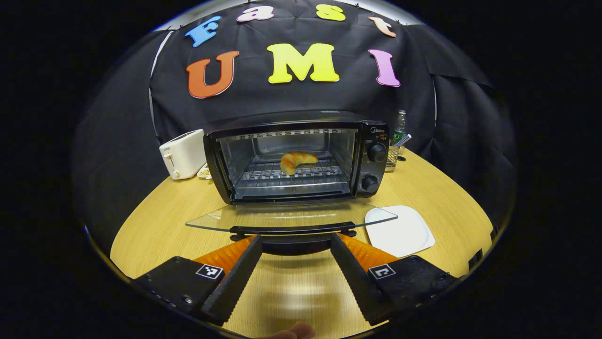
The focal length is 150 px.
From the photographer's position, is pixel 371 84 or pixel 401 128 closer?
pixel 401 128

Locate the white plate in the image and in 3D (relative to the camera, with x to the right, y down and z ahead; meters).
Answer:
(400, 231), at (0.191, 0.126, 0.217)

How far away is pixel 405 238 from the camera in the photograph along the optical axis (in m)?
0.199

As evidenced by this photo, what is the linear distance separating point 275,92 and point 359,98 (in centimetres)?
41.4

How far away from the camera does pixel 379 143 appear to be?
235 mm

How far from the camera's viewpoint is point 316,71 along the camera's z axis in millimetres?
562

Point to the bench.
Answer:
(160, 221)

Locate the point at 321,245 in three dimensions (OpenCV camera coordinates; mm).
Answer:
(22, 81, 131)

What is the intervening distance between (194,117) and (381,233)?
35.38 inches

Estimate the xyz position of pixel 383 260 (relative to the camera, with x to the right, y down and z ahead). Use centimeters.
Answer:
(6.2, 7.3, 8.0)

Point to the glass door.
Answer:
(291, 218)

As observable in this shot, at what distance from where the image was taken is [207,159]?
0.782 ft

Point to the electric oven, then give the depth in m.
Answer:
(301, 160), 0.362 m

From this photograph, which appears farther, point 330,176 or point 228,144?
point 330,176

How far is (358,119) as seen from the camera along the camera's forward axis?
0.243 meters

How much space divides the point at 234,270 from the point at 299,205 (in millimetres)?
247

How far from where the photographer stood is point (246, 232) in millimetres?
143

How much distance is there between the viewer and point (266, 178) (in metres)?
0.342

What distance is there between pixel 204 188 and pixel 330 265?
39.7 cm

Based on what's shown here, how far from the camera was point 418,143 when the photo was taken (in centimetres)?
67.0

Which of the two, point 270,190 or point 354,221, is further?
point 270,190
